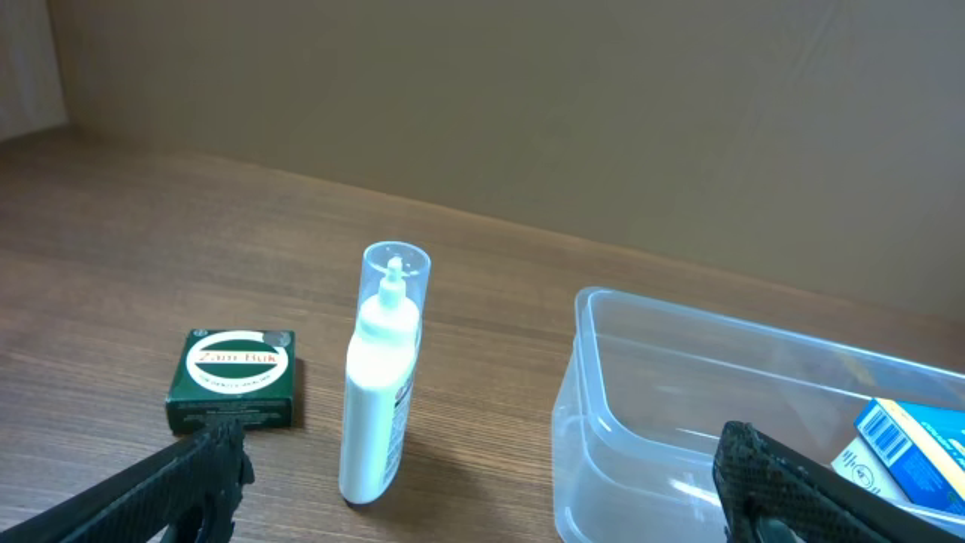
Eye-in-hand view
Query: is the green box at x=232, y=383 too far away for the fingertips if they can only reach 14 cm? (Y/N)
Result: Y
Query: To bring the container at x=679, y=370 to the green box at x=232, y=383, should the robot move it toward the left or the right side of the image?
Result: left
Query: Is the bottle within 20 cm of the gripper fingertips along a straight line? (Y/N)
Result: Y
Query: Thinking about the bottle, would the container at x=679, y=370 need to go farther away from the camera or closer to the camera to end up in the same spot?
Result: closer
